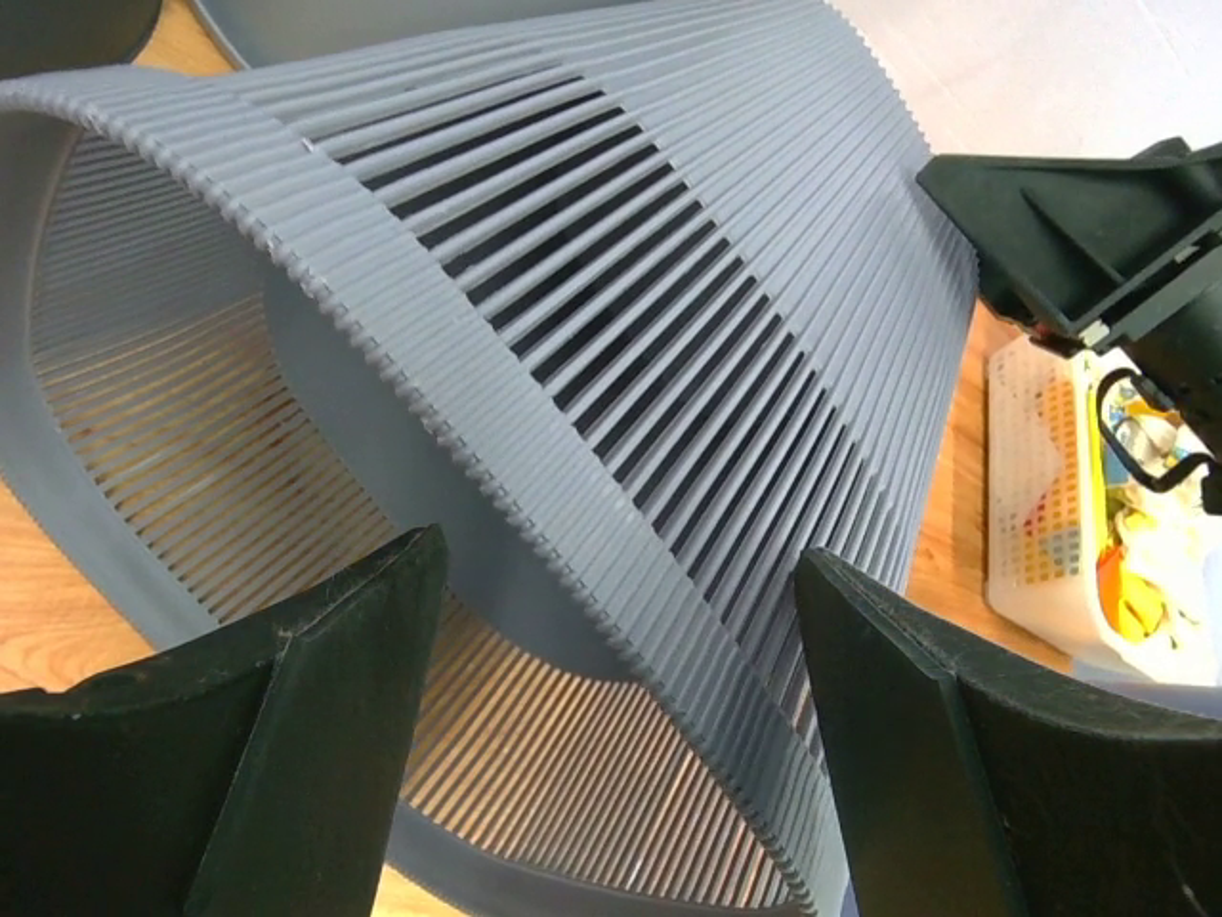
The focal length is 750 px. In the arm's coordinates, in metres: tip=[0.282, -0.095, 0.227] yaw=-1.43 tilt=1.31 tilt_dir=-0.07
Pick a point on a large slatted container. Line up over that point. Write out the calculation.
Large slatted container: at (596, 295)
Spot straight below the gripper: (618, 558)
Error right in the image ≈ -0.025 m
Error up in the image ≈ 0.040 m
Image right, in the arm's axes = (cos(yaw), sin(yaw)) = (cos(-1.43), sin(-1.43)) = (0.140, -0.990)
Image up, in the arm's axes = (-sin(yaw), cos(yaw)) = (0.990, 0.140)
Move = error right * image right + error up * image up = -0.025 * (0.140, -0.990) + 0.040 * (0.990, 0.140) = (0.036, 0.030) m
Target = tip + move = (0.282, -0.095) + (0.036, 0.030) = (0.318, -0.065) m
Distance to move = sqrt(0.036^2 + 0.030^2) = 0.047 m
Lined up before the move (within 0.02 m)? 0.047 >= 0.02, so no
